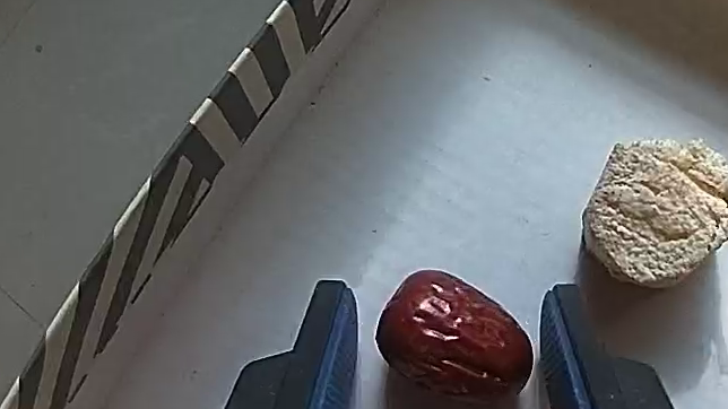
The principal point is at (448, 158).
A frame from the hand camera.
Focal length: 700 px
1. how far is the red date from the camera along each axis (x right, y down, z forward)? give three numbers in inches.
0.1, 1.2, 4.4
